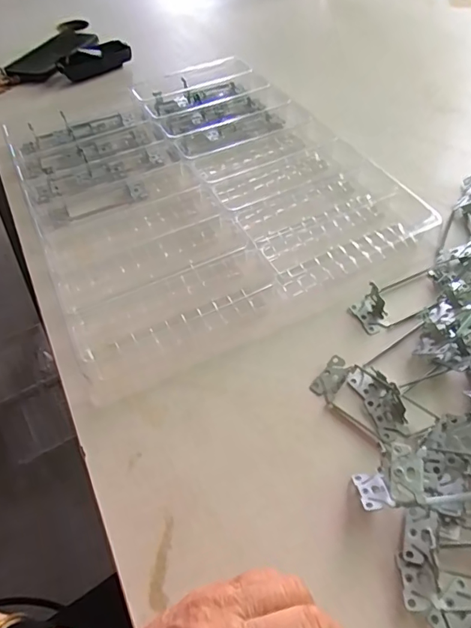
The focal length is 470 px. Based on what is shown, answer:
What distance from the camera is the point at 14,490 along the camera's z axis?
1094 mm

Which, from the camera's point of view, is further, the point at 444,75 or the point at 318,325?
the point at 444,75

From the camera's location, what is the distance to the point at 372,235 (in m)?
0.450

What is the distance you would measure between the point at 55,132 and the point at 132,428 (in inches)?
16.50

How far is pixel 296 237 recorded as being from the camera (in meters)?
0.451

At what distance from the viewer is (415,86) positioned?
656 mm

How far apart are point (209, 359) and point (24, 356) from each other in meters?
0.980

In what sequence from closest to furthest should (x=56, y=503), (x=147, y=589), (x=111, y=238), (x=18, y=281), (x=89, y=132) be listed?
(x=147, y=589), (x=111, y=238), (x=89, y=132), (x=56, y=503), (x=18, y=281)

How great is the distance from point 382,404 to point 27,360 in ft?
3.514

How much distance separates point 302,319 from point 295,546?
0.176 metres

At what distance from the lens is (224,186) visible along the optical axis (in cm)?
50.0

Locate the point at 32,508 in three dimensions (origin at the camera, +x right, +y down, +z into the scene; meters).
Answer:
(-0.446, 0.428, 1.079)

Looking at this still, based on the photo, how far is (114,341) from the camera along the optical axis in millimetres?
408

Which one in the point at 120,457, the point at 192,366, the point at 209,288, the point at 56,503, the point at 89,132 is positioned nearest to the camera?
the point at 120,457

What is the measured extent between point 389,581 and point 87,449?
0.707 feet

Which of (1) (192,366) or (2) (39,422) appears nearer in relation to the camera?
(1) (192,366)

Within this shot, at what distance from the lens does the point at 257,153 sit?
552 millimetres

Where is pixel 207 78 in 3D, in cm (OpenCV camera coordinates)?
(-3.7, -31.5, 61.5)

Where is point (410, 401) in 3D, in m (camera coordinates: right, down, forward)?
(0.125, 0.062, 0.331)

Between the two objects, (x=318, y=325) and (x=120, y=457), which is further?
(x=318, y=325)

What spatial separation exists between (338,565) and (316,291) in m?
0.216

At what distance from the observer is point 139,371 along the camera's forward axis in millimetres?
375

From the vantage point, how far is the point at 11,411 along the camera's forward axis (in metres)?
1.169
